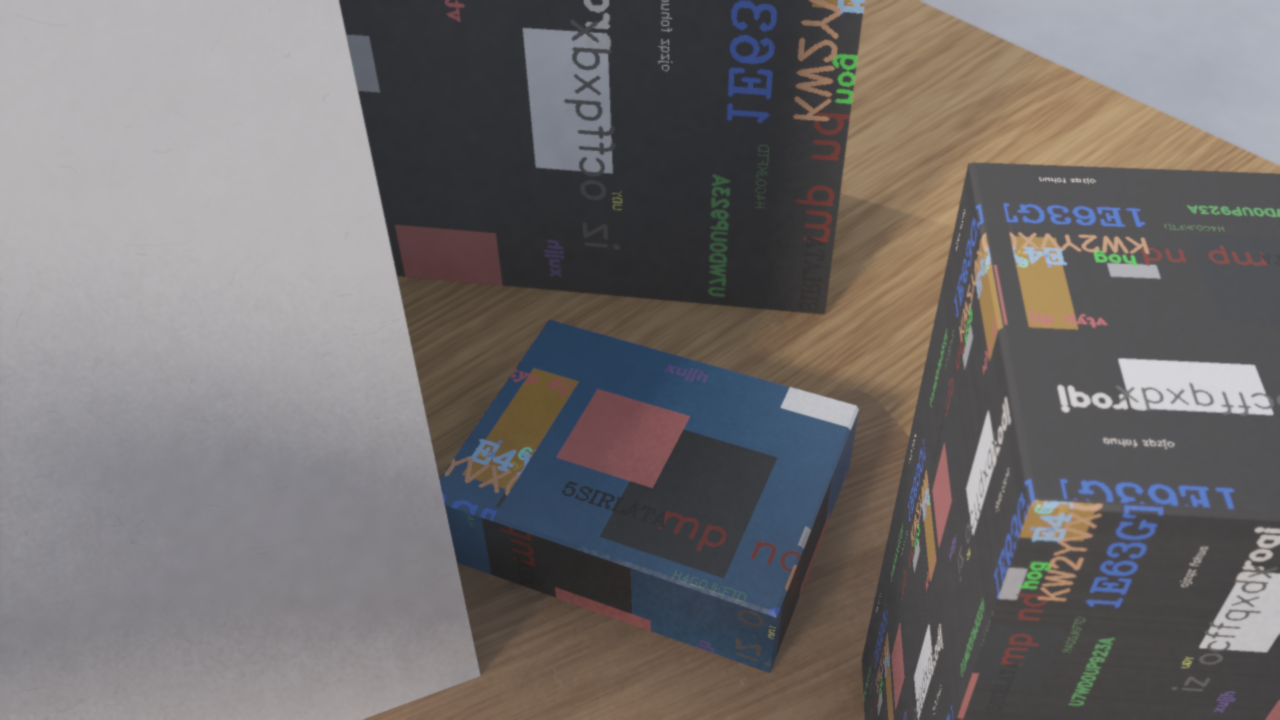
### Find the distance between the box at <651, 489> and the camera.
It's roughly 0.299 metres from the lens.

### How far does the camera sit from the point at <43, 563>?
The camera is 0.213 metres from the point at <43, 563>.

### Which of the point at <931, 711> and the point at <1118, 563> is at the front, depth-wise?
The point at <1118, 563>, by the look of it.

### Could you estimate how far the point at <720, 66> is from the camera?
Roughly 0.323 metres.

